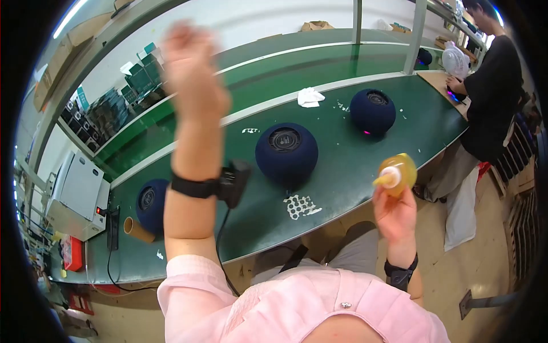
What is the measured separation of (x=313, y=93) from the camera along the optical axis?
1.800 feet

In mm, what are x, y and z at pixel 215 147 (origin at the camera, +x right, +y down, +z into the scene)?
(-76, -30, 191)

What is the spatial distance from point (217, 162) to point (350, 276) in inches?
10.40

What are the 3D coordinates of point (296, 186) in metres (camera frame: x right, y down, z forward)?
(0.032, 0.029, 0.385)

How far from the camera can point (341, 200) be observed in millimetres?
369

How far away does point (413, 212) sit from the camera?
23.2 centimetres

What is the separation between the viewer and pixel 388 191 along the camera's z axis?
239 millimetres

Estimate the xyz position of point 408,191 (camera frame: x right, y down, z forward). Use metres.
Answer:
(0.211, 0.030, 0.237)

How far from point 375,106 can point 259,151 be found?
32.0 cm

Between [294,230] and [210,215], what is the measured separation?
0.179m

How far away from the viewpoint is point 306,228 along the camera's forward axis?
34.4 cm

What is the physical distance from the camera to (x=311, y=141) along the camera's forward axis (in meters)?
0.360

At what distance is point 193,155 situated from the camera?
169 millimetres

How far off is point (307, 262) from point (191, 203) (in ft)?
1.319

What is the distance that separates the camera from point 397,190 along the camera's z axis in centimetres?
23.6

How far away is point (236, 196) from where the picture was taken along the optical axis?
0.242 m
